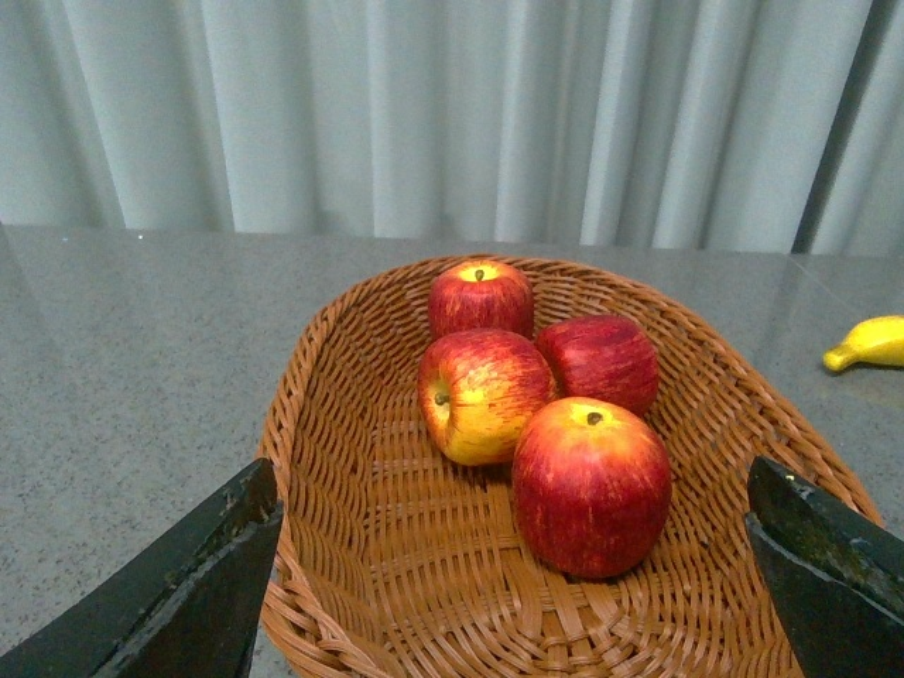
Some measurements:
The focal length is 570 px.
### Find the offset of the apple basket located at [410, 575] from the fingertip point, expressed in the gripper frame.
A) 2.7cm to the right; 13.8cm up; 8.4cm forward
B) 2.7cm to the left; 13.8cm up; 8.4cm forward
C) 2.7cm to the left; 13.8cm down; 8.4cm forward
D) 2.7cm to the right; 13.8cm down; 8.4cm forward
C

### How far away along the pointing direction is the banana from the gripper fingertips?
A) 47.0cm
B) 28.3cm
B

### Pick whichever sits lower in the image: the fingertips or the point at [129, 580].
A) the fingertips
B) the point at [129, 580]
B

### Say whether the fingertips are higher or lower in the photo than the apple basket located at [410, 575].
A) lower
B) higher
B

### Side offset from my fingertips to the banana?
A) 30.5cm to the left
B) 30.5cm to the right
B

